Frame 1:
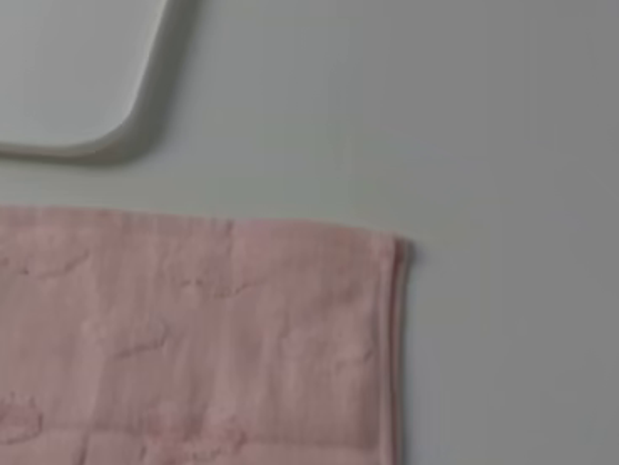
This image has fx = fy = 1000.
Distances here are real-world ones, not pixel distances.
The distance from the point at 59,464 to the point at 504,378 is 7.2 in.
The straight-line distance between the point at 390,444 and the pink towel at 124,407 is 4.2 in.
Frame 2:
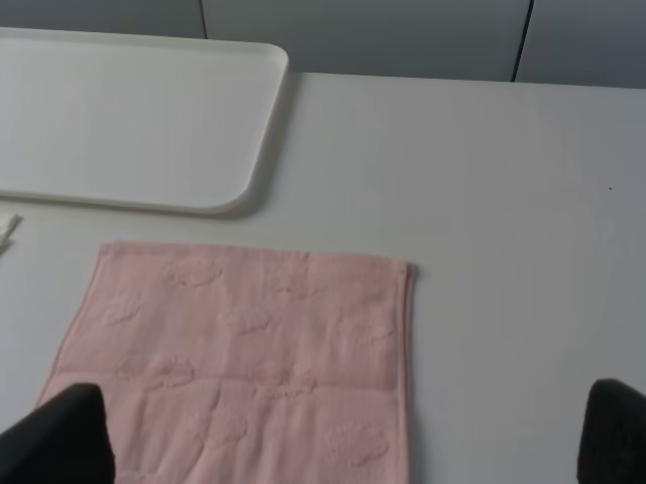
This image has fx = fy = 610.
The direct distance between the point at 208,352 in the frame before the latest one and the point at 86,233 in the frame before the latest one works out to 3.5 in.
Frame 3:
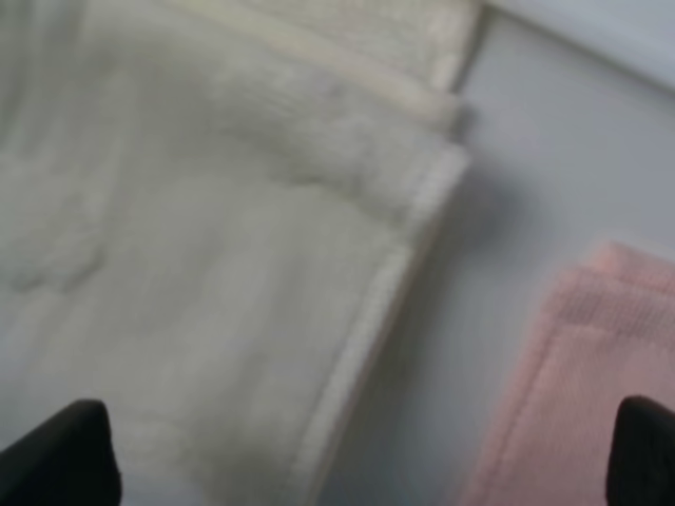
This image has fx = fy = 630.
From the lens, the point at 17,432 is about 6.8 in away.
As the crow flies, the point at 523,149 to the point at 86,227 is 4.5 in.
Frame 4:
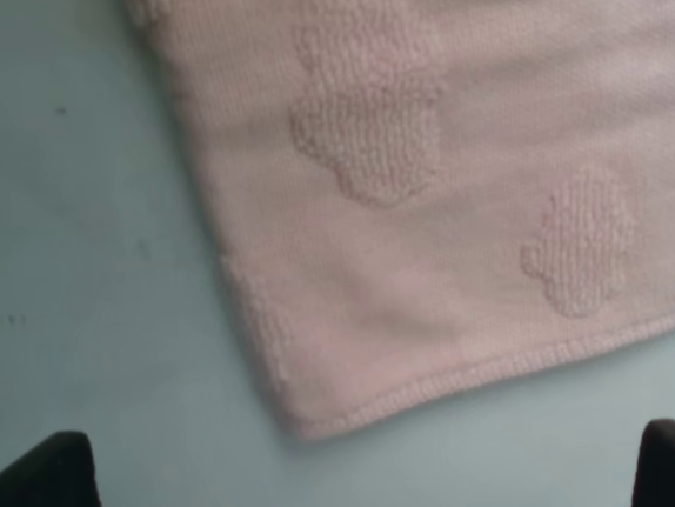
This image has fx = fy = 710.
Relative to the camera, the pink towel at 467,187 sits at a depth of 7.0 in.
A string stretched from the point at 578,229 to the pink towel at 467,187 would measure 1.4 in.
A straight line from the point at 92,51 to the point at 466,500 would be 6.0 in long.
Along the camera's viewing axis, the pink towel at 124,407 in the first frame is 15.9 in out.
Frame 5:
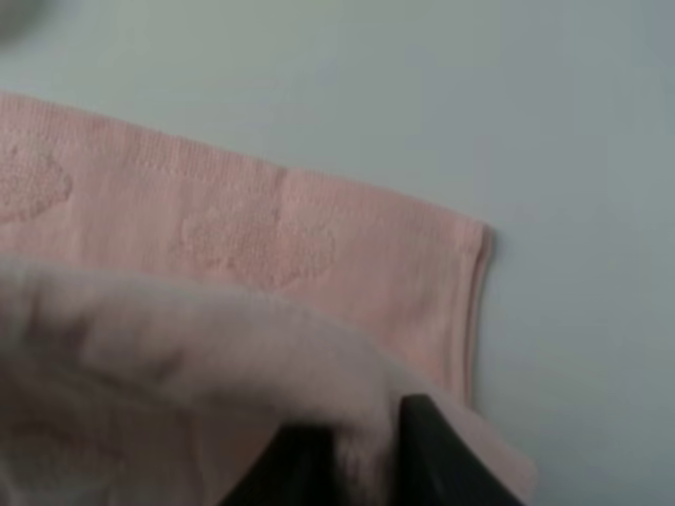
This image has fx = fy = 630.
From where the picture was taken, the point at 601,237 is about 10.7 in away.
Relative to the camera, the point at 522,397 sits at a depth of 9.5 in.
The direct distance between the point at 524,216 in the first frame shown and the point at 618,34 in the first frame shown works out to 5.8 in.
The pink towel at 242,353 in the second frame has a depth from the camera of 16.2 in.
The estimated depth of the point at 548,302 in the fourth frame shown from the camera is 7.5 in.
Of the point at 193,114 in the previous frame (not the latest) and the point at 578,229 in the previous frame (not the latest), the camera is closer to the point at 193,114 in the previous frame (not the latest).
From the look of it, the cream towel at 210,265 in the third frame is 6.7 in from the camera.
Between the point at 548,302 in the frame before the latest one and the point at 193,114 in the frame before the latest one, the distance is 4.1 in.
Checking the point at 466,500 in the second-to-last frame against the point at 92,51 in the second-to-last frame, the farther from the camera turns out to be the point at 466,500 in the second-to-last frame.
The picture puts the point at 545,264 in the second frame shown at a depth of 18.2 in.
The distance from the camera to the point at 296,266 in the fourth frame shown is 6.5 in.
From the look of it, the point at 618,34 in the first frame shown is 22.1 in from the camera.
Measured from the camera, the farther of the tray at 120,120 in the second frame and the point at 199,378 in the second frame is the tray at 120,120 in the second frame.
